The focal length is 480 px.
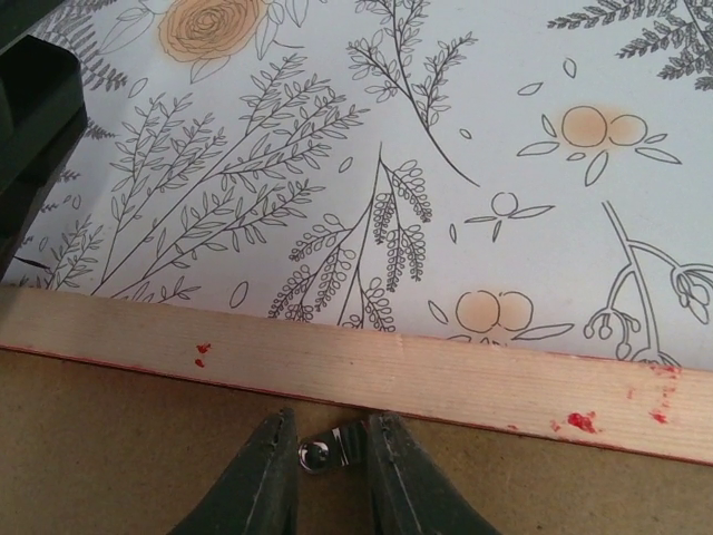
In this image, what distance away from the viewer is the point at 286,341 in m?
0.11

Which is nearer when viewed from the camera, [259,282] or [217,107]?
[259,282]

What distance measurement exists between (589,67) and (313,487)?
13.0cm

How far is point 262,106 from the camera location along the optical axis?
15.1 centimetres

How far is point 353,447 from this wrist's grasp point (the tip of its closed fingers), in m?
0.01

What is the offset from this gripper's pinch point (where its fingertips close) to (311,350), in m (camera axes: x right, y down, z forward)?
(-0.005, -0.015, 0.016)

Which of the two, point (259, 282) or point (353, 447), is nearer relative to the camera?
point (353, 447)

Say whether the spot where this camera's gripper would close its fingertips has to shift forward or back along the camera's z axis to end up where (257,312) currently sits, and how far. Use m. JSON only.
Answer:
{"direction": "forward", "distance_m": 0.031}

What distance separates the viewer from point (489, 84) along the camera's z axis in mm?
140

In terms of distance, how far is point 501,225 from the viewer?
0.407 feet

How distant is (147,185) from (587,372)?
0.13 meters

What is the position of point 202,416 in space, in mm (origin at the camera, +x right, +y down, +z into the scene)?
(-37, 35, 112)

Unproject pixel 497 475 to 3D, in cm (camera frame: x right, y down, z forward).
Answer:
(2.8, 4.2, 10.0)

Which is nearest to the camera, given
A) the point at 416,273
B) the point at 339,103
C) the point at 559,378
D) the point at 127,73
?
the point at 559,378

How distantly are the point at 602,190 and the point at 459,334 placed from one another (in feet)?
0.17

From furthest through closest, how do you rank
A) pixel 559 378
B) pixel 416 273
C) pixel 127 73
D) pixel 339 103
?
1. pixel 127 73
2. pixel 339 103
3. pixel 416 273
4. pixel 559 378

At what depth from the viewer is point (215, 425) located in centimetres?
11.1

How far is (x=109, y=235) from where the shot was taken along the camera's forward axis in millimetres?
143

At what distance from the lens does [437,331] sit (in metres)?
0.12

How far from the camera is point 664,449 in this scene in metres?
0.10

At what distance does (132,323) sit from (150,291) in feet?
0.05

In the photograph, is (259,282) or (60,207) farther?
(60,207)

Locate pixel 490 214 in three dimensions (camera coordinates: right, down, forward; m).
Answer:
(0.034, -0.014, 0.126)

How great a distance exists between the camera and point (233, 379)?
111 millimetres

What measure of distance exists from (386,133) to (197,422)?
9.3 centimetres

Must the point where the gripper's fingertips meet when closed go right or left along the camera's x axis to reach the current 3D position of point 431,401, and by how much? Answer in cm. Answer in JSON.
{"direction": "right", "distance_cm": 2.1}

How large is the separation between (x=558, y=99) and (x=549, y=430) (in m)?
0.09
